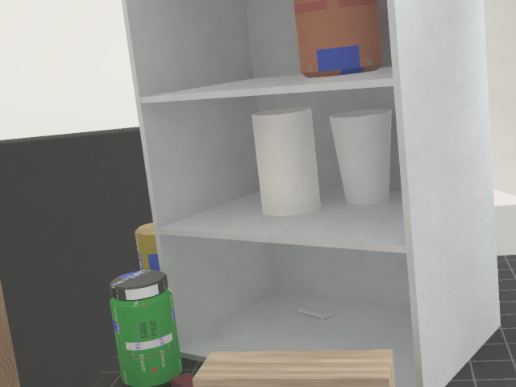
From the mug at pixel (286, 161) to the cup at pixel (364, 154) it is 9cm.
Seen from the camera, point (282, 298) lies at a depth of 99cm.
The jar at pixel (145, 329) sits 76cm from the camera.
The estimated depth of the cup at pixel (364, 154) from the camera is 81cm.
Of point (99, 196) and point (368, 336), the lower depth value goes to point (368, 336).
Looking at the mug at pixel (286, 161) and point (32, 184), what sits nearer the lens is the mug at pixel (286, 161).
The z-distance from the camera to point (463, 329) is 75cm.
